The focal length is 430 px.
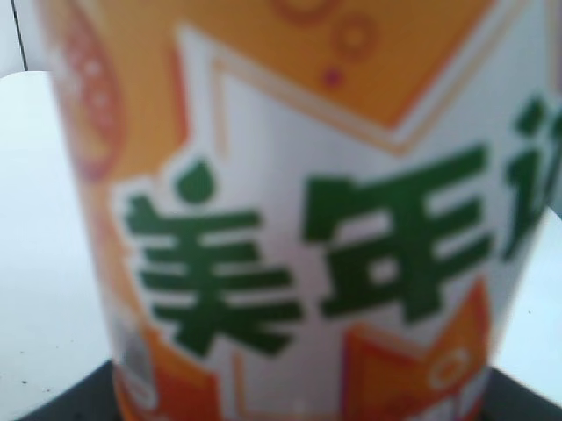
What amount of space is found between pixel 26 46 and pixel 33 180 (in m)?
0.492

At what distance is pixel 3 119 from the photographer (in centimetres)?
44.7

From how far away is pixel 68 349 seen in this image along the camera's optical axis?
0.204 metres

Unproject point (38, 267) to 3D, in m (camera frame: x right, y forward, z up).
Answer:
(-0.140, 0.252, -0.041)

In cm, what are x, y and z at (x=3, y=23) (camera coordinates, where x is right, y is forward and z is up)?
(-42.1, 65.9, 26.2)

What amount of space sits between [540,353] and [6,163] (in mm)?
400

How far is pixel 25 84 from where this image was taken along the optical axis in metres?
0.557

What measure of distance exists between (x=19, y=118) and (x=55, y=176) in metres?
0.153

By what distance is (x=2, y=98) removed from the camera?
1.645ft

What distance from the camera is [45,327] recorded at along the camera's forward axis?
8.41 inches

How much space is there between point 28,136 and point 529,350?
0.436m

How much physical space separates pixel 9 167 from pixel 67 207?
0.295ft

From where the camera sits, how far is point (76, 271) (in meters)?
0.251

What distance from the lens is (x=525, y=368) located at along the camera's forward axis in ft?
0.680

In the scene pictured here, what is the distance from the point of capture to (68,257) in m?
0.261

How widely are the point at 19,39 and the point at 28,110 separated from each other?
309 mm

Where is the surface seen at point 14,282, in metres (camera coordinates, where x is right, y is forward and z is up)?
(-0.146, 0.239, -0.048)

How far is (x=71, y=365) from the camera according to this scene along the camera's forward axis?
0.196m
